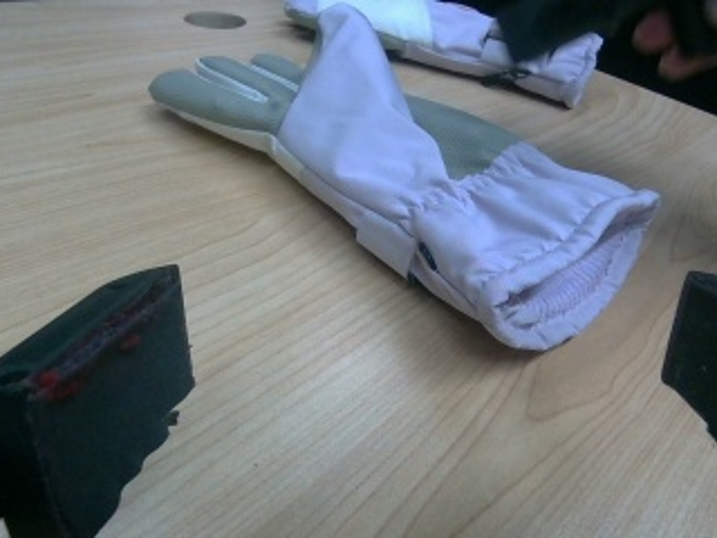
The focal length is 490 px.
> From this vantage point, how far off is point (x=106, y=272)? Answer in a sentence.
The distance from the camera to point (x=106, y=272) is 17.5cm.
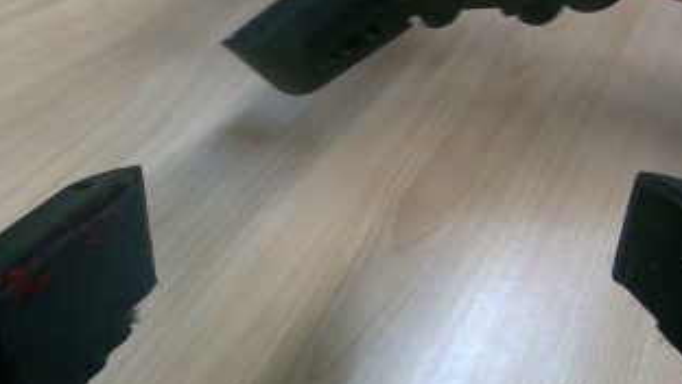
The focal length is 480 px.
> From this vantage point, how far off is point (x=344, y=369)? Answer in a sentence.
The distance from the camera to point (x=344, y=369) is 17.0cm.
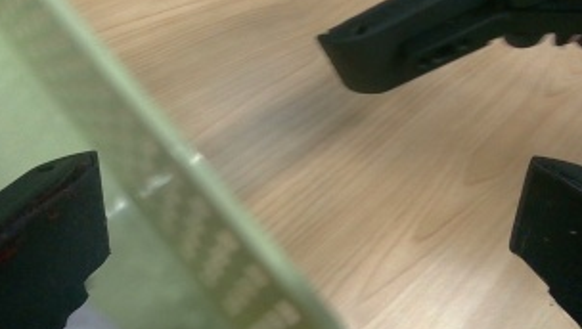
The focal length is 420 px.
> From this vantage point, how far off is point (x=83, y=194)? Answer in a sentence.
The distance from the camera to point (x=83, y=194) is 7.3cm.
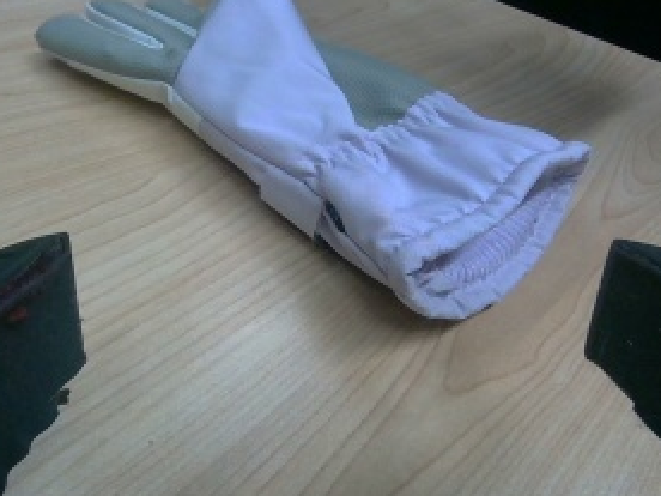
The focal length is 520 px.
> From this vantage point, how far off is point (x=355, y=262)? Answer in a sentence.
The distance from the camera to point (x=355, y=262) is 17.1cm.
